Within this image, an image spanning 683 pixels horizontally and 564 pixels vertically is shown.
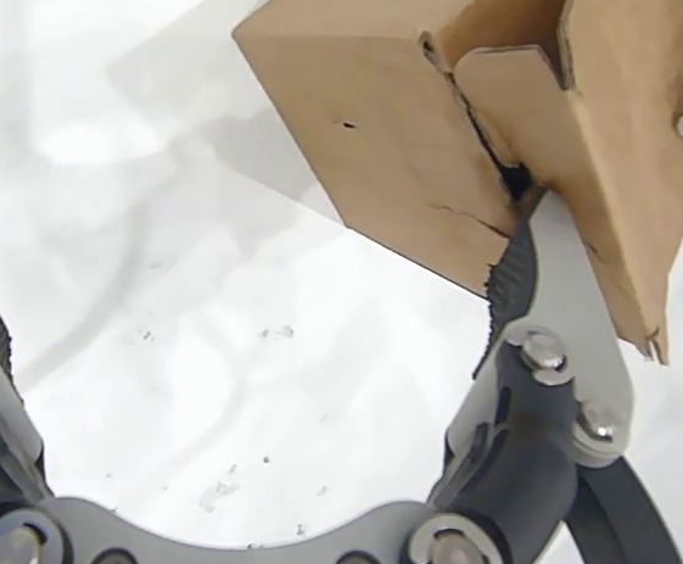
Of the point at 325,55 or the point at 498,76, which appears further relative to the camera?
the point at 325,55

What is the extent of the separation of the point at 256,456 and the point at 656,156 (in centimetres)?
16.1

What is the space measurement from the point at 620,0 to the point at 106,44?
4.61 inches

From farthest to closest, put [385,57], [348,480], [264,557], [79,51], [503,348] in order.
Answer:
[348,480] > [79,51] > [385,57] > [503,348] > [264,557]

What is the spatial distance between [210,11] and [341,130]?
0.166 ft

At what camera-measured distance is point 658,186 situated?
0.133 m

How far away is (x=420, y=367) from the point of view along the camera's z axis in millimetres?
255

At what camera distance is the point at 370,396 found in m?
0.244

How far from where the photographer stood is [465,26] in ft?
0.341

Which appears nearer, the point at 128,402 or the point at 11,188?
the point at 11,188

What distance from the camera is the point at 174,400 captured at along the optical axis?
0.194m

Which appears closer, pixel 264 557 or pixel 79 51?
pixel 264 557

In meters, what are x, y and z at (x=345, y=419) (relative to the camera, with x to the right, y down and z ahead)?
(0.001, 0.052, 0.241)

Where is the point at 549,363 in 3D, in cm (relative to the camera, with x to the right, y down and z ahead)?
(2.9, 1.1, 9.1)

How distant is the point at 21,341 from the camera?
15.7cm

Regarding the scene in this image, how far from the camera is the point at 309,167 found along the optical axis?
189 mm

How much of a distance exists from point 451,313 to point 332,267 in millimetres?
66

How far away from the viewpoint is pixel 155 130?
15.5cm

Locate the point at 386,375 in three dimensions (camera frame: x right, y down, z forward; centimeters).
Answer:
(1.7, 3.6, 24.5)

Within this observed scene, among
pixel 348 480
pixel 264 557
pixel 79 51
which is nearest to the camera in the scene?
pixel 264 557

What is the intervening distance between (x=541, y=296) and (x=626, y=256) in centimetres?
3.4

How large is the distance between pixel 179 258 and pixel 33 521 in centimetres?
11.9

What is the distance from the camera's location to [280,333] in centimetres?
20.8
